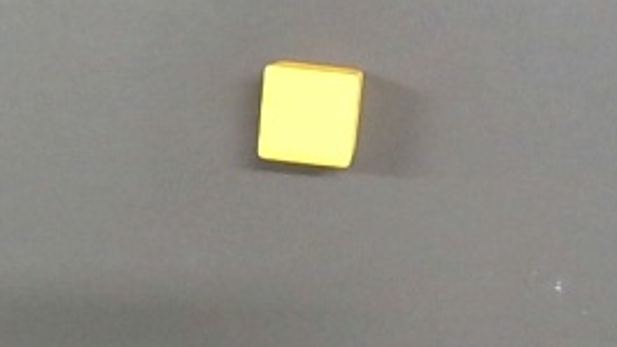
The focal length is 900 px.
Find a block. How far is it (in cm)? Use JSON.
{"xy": [313, 103], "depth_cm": 48.6}
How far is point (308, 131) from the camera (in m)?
0.489
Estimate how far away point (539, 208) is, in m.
0.536
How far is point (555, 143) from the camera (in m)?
0.528
